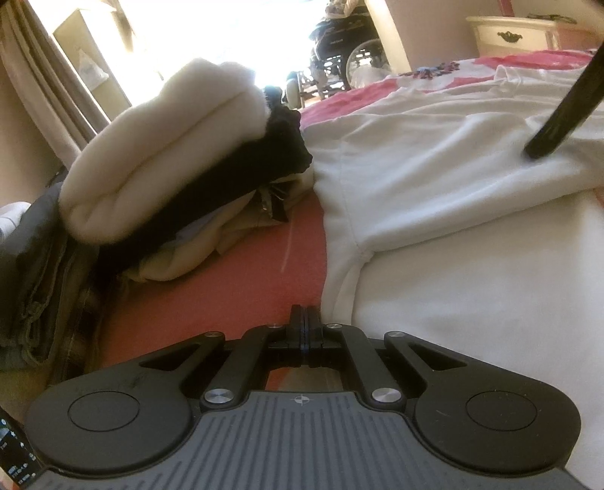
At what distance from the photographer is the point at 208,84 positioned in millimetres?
159

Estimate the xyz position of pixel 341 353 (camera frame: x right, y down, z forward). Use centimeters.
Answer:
(1.4, 3.7, 9.4)

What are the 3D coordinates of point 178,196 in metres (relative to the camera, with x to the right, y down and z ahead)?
(-0.098, -0.041, 0.203)

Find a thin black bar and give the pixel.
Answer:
(562, 109)

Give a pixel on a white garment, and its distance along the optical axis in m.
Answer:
(433, 158), 0.185 m

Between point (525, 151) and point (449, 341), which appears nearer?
point (449, 341)

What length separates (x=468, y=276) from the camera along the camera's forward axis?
0.123 m

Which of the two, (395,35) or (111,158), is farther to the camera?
(395,35)

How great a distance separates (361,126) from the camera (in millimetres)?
247

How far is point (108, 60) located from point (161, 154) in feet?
5.742

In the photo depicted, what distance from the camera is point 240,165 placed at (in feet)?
0.641

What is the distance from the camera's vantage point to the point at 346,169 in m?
0.221

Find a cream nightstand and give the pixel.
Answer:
[509,36]

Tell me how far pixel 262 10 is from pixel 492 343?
3038 millimetres

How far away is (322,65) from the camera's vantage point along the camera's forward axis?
1565 millimetres

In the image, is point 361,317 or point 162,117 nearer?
point 361,317

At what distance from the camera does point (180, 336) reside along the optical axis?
18.3 centimetres

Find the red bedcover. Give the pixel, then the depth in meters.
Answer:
(241, 271), 0.205 meters

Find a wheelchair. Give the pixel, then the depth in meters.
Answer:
[347, 41], 1.354 meters

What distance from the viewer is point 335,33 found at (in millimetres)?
1325

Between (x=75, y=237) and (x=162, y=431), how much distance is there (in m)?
0.243

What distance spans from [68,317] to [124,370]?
206 millimetres
